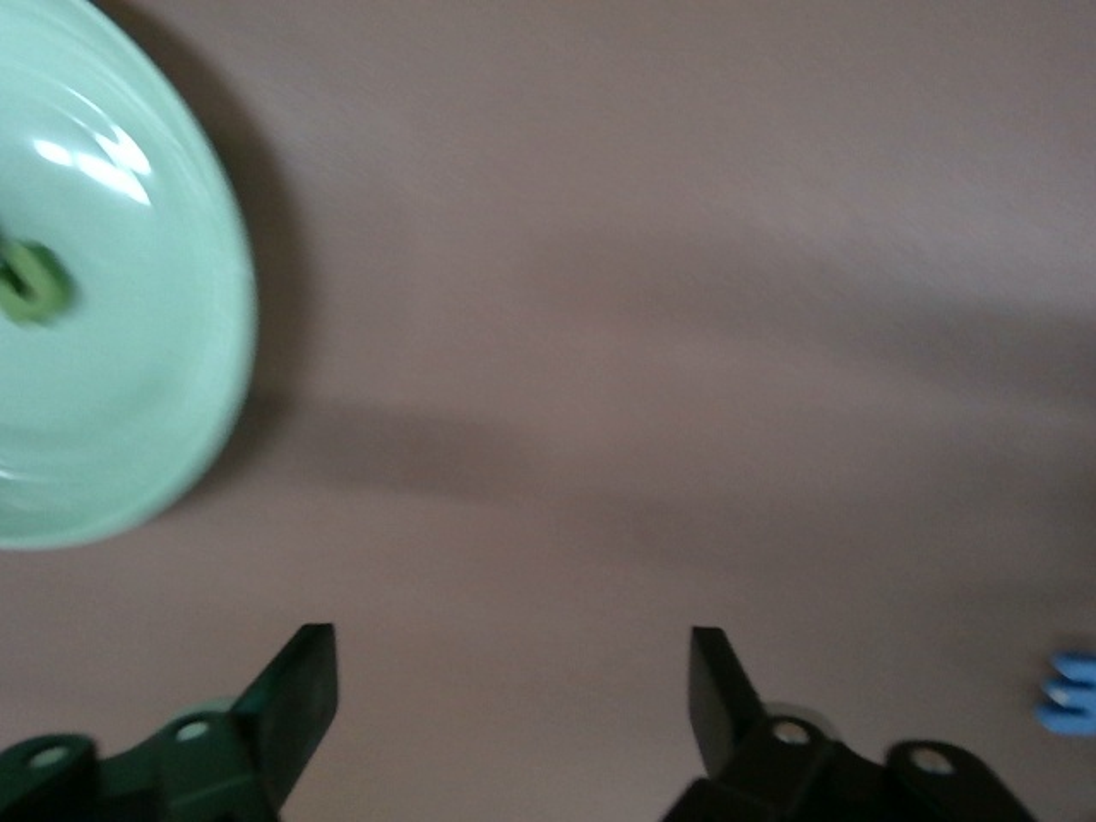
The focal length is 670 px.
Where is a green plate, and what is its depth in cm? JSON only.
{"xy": [120, 393], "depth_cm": 24.5}
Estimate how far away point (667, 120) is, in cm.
22.6
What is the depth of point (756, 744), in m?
0.10
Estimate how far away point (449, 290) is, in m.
0.24
